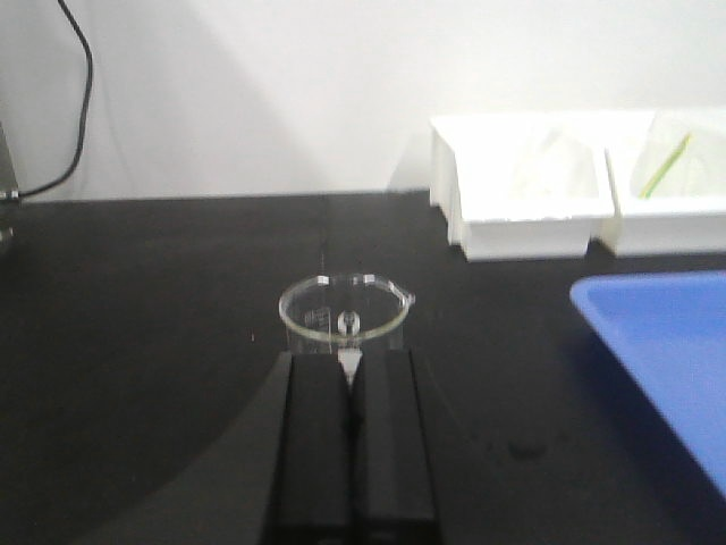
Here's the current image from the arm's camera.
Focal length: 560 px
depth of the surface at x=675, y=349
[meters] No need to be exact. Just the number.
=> 0.45
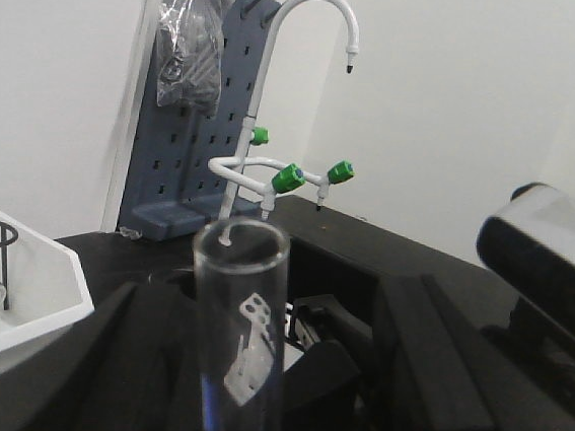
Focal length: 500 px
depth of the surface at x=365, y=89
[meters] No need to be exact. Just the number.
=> 1.60
